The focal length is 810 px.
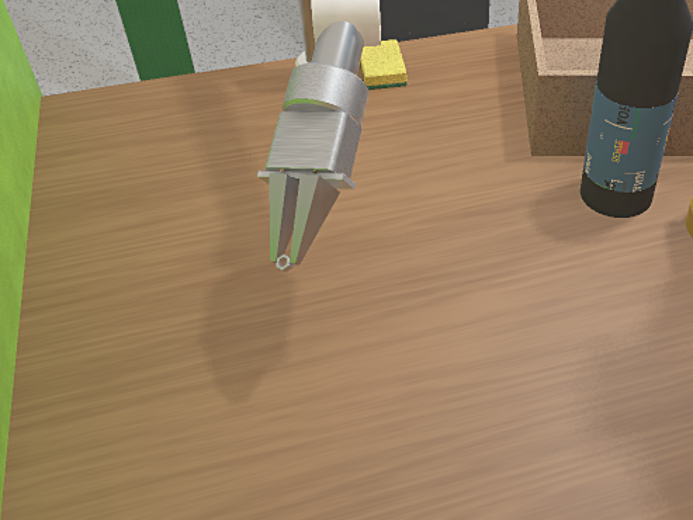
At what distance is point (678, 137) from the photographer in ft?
3.177

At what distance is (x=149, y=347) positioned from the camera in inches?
33.25

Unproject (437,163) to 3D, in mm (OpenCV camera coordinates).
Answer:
(116, -122, 1016)

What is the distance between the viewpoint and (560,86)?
3.070ft

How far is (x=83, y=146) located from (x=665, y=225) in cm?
74.2

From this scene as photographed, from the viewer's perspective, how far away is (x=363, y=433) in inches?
29.40

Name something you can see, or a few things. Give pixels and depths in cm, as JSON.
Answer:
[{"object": "sponge", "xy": [383, 66], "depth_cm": 114.1}, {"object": "bottle", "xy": [637, 86], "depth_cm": 79.2}]

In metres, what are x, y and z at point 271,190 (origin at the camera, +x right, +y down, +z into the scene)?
(-0.065, -0.062, 0.727)

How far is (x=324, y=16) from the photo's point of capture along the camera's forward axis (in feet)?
2.456

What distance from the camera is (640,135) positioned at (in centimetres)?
83.3

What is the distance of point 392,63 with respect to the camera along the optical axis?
114.5cm

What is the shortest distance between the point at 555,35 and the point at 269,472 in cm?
81.0

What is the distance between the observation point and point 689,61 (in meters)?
1.137
